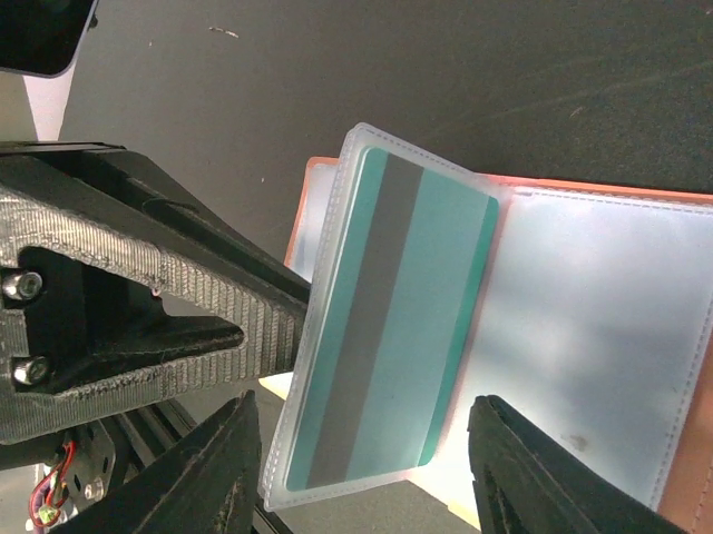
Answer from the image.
The point at 85,342 — depth (centimeters)? Answer: 11.3 cm
Between the point at 149,22 and the teal credit card near 441,322, which is further from where the shot was taken? Answer: the point at 149,22
Quick sanity check: the point at 665,343 more than 20 cm out from the camera? Answer: nope
How far is the point at 593,166 away from the teal credit card near 441,322 (centimeters)? Answer: 6.1 cm
Can you tell how far the point at 284,485 is from the camera (centimeters)? Answer: 10.1 cm
Compute the depth of the point at 593,166 in camera coordinates. Answer in centimeters. Answer: 12.0 cm
What's the range from the camera to the point at 623,149 (centimeters)? Answer: 11.6 cm
